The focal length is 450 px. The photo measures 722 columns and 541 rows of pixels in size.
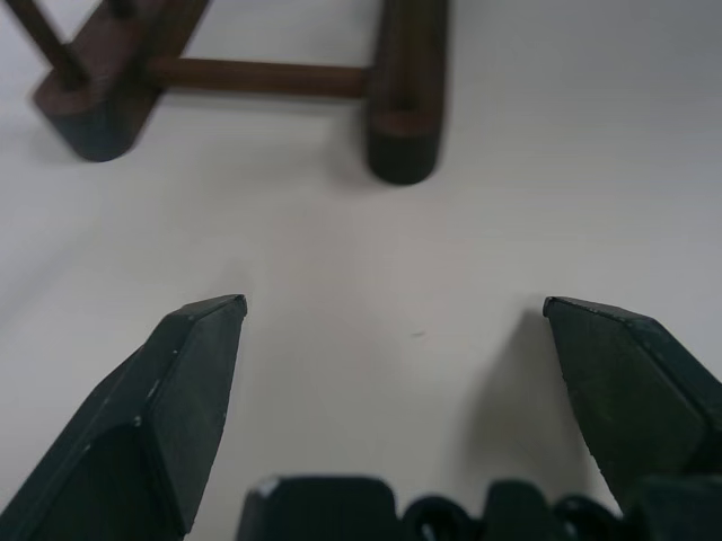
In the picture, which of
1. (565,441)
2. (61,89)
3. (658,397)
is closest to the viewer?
(658,397)

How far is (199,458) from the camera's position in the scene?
73 millimetres

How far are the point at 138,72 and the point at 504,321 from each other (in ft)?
0.430

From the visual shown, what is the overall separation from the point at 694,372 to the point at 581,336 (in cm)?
2.4

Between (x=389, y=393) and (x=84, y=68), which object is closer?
(x=389, y=393)

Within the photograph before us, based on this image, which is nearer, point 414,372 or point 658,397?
point 658,397

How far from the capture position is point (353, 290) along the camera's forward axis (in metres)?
0.110

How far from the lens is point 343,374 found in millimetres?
100

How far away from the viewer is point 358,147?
131 mm

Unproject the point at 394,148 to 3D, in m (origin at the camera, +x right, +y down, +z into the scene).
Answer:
(0.009, -0.032, 0.115)

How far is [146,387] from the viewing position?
0.063 meters

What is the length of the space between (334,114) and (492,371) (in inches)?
3.49

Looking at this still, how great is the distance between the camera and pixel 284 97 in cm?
14.2

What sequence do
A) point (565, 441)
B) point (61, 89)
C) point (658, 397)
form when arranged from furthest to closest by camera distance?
point (61, 89)
point (565, 441)
point (658, 397)

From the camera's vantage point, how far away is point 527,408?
97 millimetres

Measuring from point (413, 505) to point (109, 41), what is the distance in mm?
155

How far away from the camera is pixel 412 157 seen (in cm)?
11.7

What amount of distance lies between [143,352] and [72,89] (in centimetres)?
9.8

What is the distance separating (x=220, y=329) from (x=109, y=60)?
0.330 feet

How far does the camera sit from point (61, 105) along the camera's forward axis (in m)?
0.123

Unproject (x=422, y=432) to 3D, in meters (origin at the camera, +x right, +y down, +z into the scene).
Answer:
(0.013, 0.034, 0.095)

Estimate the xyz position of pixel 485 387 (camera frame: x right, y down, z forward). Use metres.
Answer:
(0.028, 0.026, 0.099)
